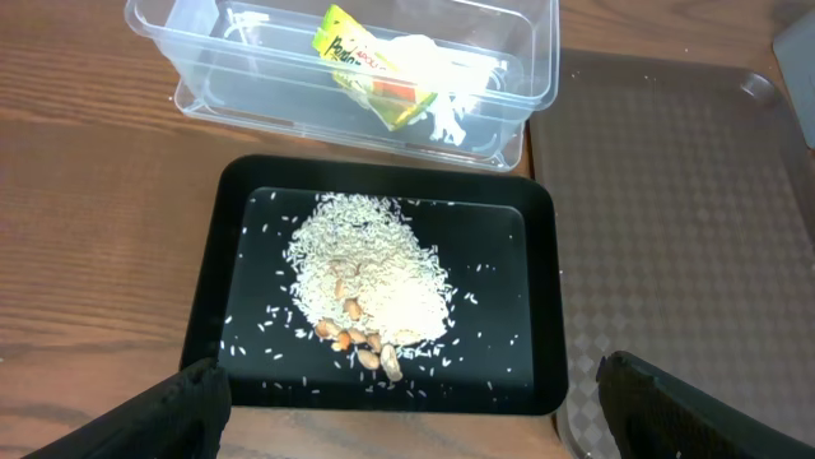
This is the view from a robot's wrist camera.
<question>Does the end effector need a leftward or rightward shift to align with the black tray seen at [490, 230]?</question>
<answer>right</answer>
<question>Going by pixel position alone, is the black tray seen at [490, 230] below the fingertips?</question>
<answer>no</answer>
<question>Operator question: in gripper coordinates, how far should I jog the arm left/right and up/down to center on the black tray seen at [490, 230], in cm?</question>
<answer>7.2 cm to the right; 9.2 cm down</answer>
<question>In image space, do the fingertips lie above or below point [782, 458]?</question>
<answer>above</answer>
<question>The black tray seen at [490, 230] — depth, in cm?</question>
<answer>~37.2 cm</answer>
